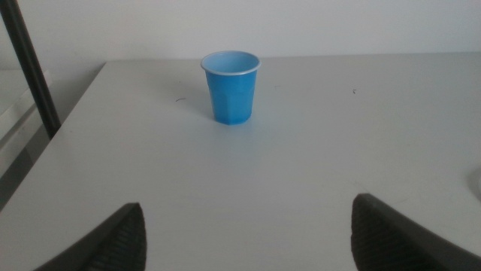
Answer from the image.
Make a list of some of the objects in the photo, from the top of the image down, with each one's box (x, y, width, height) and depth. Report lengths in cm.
- black metal pole: [0, 0, 61, 139]; 36.7 cm
- blue paper cup: [201, 51, 60, 74]; 39.1 cm

